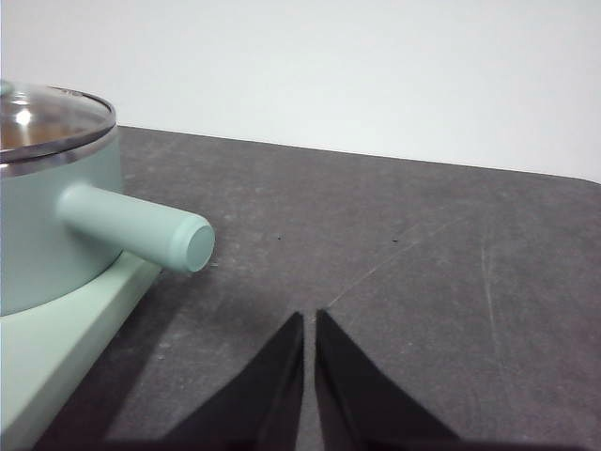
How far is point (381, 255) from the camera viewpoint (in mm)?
438

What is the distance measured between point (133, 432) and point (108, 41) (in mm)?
642

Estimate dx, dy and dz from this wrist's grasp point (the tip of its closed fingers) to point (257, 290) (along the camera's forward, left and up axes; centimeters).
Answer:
(24.4, 4.5, -2.8)

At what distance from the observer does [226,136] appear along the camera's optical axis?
737mm

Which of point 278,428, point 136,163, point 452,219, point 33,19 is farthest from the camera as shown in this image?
point 33,19

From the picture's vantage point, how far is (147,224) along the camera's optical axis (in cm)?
21.4

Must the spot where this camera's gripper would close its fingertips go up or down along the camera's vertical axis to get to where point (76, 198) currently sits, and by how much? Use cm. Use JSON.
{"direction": "up", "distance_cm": 4.3}

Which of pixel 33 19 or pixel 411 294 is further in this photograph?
pixel 33 19

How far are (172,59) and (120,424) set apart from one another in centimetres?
59.3

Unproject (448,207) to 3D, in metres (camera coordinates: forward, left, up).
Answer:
(0.563, -0.186, 0.023)

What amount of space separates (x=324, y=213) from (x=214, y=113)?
32.5 cm

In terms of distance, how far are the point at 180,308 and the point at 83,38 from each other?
0.567 meters

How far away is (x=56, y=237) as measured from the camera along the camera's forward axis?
9.25 inches

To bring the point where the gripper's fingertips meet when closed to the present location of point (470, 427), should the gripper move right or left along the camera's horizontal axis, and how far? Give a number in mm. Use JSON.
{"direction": "right", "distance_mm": 100}

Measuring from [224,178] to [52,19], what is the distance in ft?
1.326

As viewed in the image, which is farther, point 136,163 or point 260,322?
point 136,163

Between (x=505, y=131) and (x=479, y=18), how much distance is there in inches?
7.03

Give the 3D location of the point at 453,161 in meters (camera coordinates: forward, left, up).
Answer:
(0.718, -0.245, 0.107)

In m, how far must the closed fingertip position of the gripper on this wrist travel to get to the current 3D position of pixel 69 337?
0.166

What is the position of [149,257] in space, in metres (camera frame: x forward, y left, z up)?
(0.217, 0.081, -0.017)

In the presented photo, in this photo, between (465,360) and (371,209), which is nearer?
(465,360)

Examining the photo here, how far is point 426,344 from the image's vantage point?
1.072 ft

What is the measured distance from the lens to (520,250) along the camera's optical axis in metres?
0.476

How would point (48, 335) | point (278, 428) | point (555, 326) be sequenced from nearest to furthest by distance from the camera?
point (278, 428) < point (48, 335) < point (555, 326)

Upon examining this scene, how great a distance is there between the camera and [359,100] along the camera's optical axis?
0.686 meters

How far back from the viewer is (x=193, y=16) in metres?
0.653

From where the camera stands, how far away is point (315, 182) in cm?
59.5
